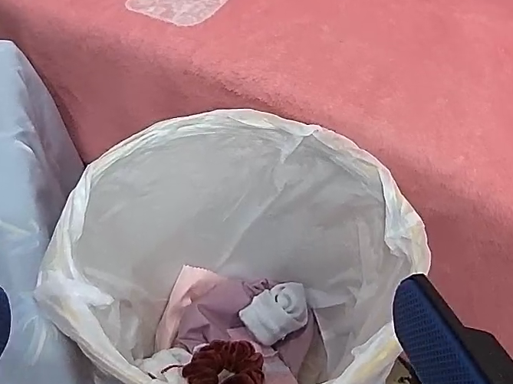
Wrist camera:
Quick check: the white wad at 277,307 wider than 8 cm? (Y/N) Answer: N
Which lies at the greater depth: the white wad at 277,307 or the white bag at 399,208? Answer: the white wad
How far away from the viewer does the dark red scrunchie at 223,365 sit? No need to be exact. Answer: 38 cm
